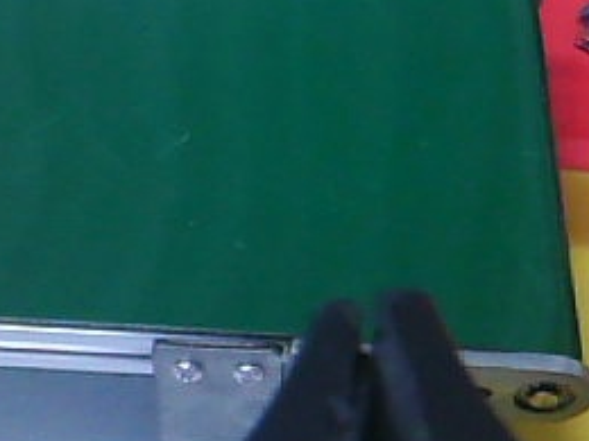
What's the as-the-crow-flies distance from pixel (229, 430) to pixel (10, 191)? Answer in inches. 3.5 inches
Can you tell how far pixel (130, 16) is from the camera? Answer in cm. 35.5 centimetres
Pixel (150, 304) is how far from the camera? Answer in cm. 29.4 centimetres
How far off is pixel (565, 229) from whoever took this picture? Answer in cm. 31.7 centimetres
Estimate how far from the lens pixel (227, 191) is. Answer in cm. 31.7 centimetres
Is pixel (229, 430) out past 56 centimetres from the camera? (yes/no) no
